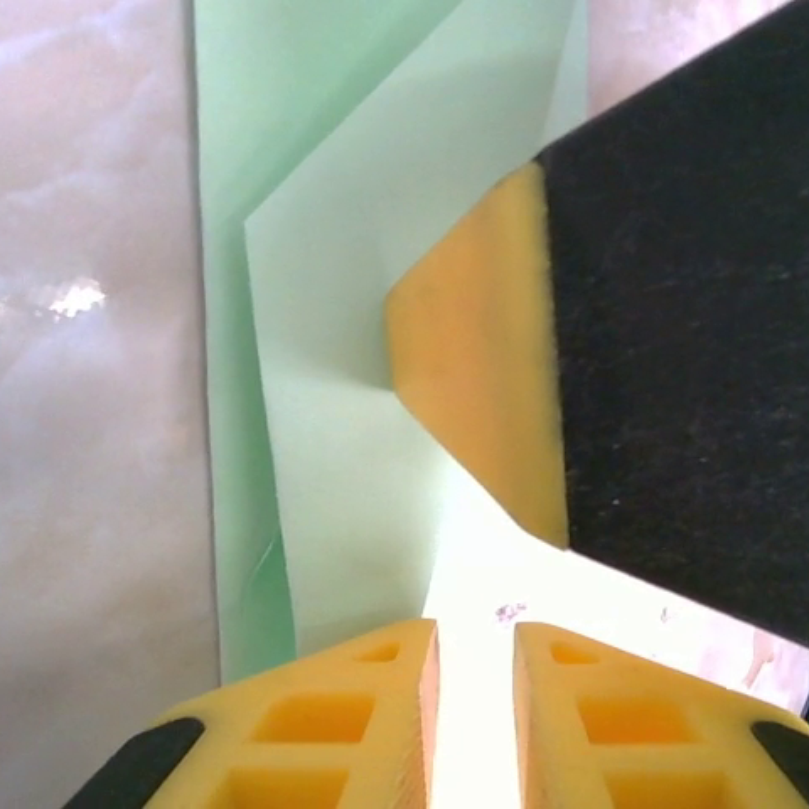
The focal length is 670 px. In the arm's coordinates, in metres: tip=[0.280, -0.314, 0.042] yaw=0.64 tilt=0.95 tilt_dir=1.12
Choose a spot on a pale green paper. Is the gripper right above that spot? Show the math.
Pale green paper: pixel (477, 96)
Where the gripper would land: (353, 607)
Error right in the picture ~ 0.029 m
Error up in the picture ~ 0.092 m
Picture right, in the arm's axes = (cos(yaw), sin(yaw)) = (cos(0.64), sin(0.64)) = (0.802, 0.597)
Picture up, in the arm's axes = (-sin(yaw), cos(yaw)) = (-0.597, 0.802)
Move = error right * picture right + error up * picture up = 0.029 * (0.802, 0.597) + 0.092 * (-0.597, 0.802) = (-0.032, 0.091) m
New position = tip + move = (0.280, -0.314) + (-0.032, 0.091) = (0.248, -0.223) m
Length of the move = sqrt((-0.032)**2 + 0.091**2) = 0.096 m
Lined up (within 0.02 m)? 0.096 >= 0.02, so no
